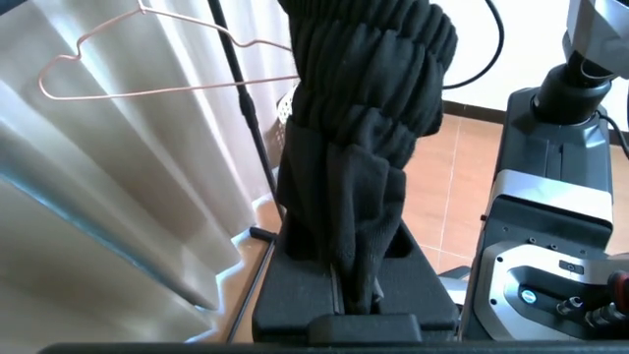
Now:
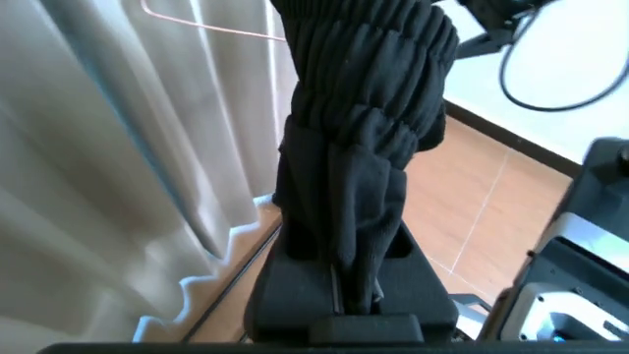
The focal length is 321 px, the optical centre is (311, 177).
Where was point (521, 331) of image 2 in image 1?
[490, 296]
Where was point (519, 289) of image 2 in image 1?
[480, 256]
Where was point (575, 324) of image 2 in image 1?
[535, 273]
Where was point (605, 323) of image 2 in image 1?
[560, 262]
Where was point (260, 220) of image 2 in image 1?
[244, 258]
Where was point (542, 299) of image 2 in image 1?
[500, 259]
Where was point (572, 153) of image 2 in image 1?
hidden
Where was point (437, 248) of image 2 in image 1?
[421, 231]
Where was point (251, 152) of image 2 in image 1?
[211, 197]
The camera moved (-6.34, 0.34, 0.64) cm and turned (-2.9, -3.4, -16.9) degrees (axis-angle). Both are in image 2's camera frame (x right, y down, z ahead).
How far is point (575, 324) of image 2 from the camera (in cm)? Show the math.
In image 1: (535, 273)
Lens distortion: small
Corrected for the turn = (535, 273) rotated by (2.9, 3.4, 16.9) degrees = (523, 324)
Shift in x = 523 - 575 = -52 px
Pixels from centre = 523 - 311 = 212 px
Depth = (focal length × move right - pixels from centre × move ahead) / shift = (321 × (-6.34) - 212 × 0.64) / (-52) = (-2035.14 - 135.68) / (-52) = -2170.82 / (-52) = 41.7 cm
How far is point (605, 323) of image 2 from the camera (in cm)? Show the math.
In image 1: (560, 262)
Lens distortion: small
Corrected for the turn = (560, 262) rotated by (2.9, 3.4, 16.9) degrees = (552, 322)
Shift in x = 552 - 605 = -53 px
Pixels from centre = 552 - 311 = 241 px
Depth = (focal length × move right - pixels from centre × move ahead) / shift = (321 × (-6.34) - 241 × 0.64) / (-53) = (-2035.14 - 154.24) / (-53) = -2189.38 / (-53) = 41.3 cm
